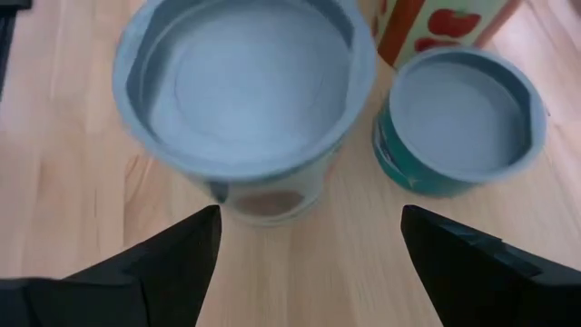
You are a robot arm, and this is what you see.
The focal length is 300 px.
> In a vertically flipped version of this photo, is the teal-sided can at [458, 123] on the left or right?
Right.
> From this camera angle, which side of the teal-sided can at [458, 123] should you search to find the large blue-grey-topped can at [245, 86]: right or left?
Left.
> Assuming they are the same real size, which would fill less of this camera's frame, the teal-sided can at [458, 123] or the large blue-grey-topped can at [245, 86]?
The teal-sided can.
